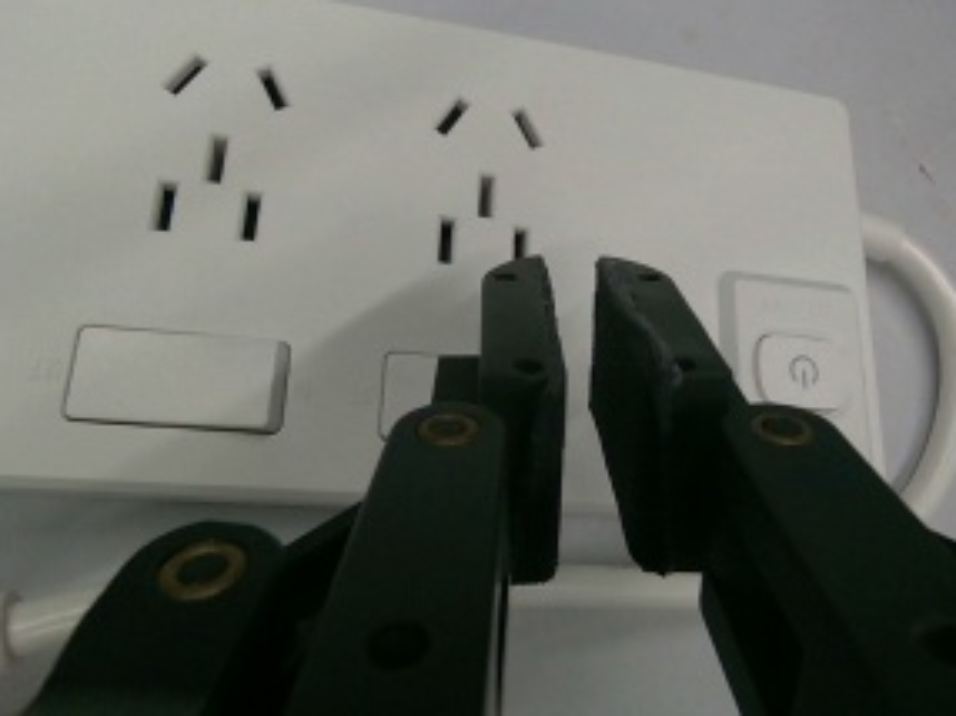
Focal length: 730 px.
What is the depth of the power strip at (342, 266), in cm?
12.3
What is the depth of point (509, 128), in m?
0.13
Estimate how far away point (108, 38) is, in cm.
11.5
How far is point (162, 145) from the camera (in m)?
0.11
